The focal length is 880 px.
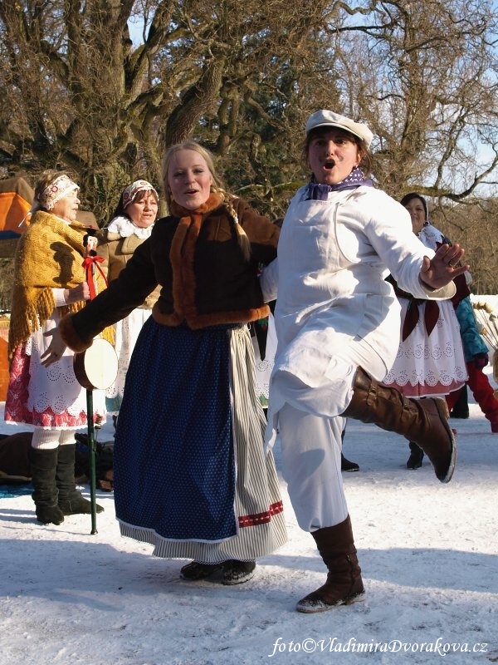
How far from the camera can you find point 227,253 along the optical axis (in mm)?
3236

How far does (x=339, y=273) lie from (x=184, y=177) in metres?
0.81

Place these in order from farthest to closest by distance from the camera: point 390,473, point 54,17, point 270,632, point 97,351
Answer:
point 54,17 > point 390,473 > point 97,351 > point 270,632

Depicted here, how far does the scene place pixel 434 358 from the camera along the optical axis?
583 cm

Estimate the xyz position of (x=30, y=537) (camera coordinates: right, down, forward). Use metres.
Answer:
(-0.99, 0.93, 3.99)

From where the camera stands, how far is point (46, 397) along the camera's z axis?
4.26 m

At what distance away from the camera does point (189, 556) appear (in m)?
3.13

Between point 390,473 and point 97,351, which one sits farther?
point 390,473

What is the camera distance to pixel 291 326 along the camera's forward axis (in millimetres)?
2859

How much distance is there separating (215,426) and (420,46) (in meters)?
12.0

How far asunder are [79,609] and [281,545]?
29.5 inches

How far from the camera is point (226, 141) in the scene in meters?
14.9

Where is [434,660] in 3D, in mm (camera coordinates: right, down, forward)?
(507, 894, 2396)

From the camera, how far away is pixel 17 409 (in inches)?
170

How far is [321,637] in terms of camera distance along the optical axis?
8.48 ft

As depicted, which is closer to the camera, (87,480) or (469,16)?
(87,480)

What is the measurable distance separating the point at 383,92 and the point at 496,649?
12973 millimetres

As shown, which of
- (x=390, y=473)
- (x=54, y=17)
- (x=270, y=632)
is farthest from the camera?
(x=54, y=17)

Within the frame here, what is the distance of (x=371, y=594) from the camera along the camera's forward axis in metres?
2.96

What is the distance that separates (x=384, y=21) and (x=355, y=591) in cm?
1298

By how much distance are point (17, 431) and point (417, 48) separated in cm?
956

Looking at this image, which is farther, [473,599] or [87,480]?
[87,480]

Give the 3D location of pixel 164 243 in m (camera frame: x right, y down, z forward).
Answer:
(-0.32, -0.34, 3.33)
